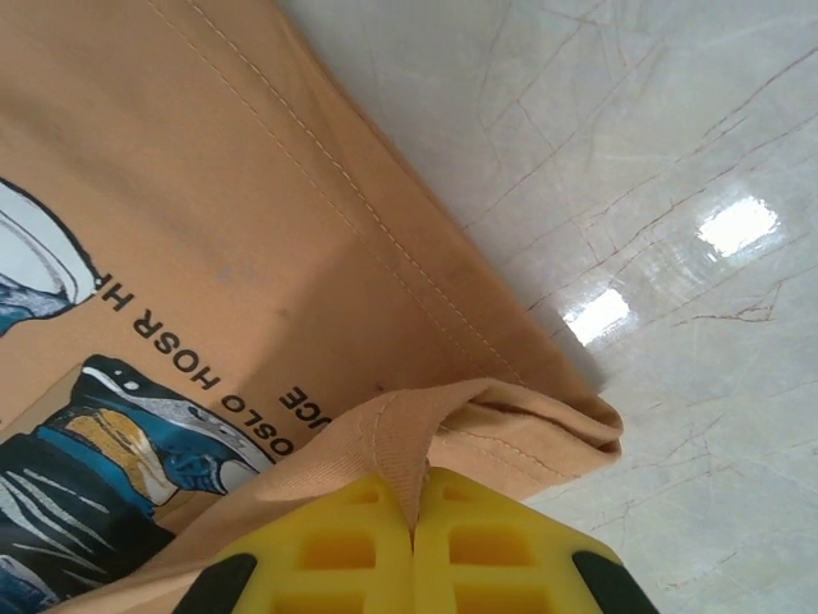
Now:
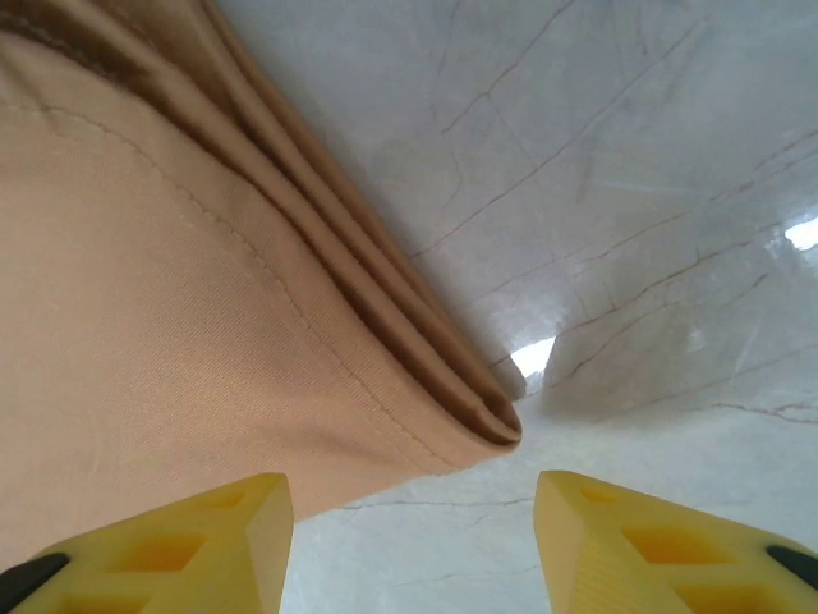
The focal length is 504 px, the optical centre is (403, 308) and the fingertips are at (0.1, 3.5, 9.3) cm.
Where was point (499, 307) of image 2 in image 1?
[531, 261]
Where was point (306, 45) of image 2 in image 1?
[382, 74]
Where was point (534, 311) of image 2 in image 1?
[558, 261]
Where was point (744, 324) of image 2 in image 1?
[708, 251]
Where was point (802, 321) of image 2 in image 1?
[746, 243]
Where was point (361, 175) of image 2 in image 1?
[422, 169]
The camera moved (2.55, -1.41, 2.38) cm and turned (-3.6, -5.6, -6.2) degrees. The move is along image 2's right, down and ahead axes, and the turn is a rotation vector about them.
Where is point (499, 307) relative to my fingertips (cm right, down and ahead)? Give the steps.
Match in image 1: (531, 261)
Lens distortion: small
With the camera's turn undone = (531, 261) rotated by (3.6, 5.6, 6.2) degrees = (592, 244)
Disparity in x = 592 - 499 = 93 px
Pixels from centre = 592 - 403 = 189 px
Depth = (focal length * move right - pixels from centre * move ahead) / disparity = (504 * 2.55 - 189 * 2.38) / 93 = (1285.2 - 449.82) / 93 = 835.38 / 93 = 9.0 cm
Right of the camera = (x - centre x) * depth / focal length = (499 - 403) * 9.0 / 504 = 1.7 cm
Down from the camera = (y - centre y) * depth / focal length = (307 - 308) * 9.0 / 504 = 0.0 cm
Offset = (right, down, depth) - fingertips = (1.7, 0.0, 9.0) - (0.1, 3.5, 9.3) = (1.6, -3.5, -0.3) cm
Between the fingers? no
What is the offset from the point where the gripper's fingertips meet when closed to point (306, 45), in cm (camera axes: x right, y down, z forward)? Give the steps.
Match in image 1: (382, 74)
Lens distortion: small
With the camera's turn undone = (382, 74) rotated by (3.6, 5.6, 6.2) degrees = (459, 35)
Disparity in x = 459 - 306 = 153 px
Pixels from centre = 459 - 403 = 56 px
Depth = (focal length * move right - pixels from centre * move ahead) / disparity = (504 * 2.55 - 56 * 2.38) / 153 = (1285.2 - 133.28) / 153 = 1151.92 / 153 = 7.5 cm
Right of the camera = (x - centre x) * depth / focal length = (306 - 403) * 7.5 / 504 = -1.4 cm
Down from the camera = (y - centre y) * depth / focal length = (45 - 308) * 7.5 / 504 = -3.9 cm
Offset = (right, down, depth) - fingertips = (-1.4, -3.9, 7.5) - (0.1, 3.5, 9.3) = (-1.5, -7.4, -1.8) cm
Between the fingers? no
